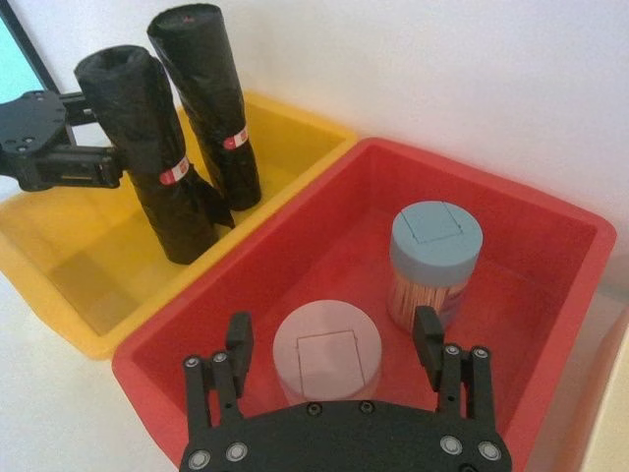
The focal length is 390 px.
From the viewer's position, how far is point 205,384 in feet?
0.459

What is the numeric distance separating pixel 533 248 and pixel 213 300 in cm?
21.1

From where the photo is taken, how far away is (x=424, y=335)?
0.157 m

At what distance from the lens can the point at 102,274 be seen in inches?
12.28

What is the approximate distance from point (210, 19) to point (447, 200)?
20.1 centimetres

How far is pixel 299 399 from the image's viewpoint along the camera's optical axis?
0.542 feet

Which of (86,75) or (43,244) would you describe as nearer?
(86,75)

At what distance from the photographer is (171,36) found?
9.48 inches

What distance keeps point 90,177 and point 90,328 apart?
0.276 feet

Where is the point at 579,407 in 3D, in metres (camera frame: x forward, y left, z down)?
(0.210, -0.145, 0.094)

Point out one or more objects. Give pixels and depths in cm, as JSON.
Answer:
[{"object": "red bin", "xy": [550, 210], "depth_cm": 23.7}, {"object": "blue-lidded jar", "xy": [434, 258], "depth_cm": 20.3}]

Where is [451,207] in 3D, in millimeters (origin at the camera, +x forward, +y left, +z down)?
(224, -78, -16)

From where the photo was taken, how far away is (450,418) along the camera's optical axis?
105 mm

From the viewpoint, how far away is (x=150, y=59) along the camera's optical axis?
0.719 ft

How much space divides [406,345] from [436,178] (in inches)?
4.65

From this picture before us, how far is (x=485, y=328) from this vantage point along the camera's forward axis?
0.254 metres

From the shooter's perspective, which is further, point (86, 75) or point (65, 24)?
point (65, 24)
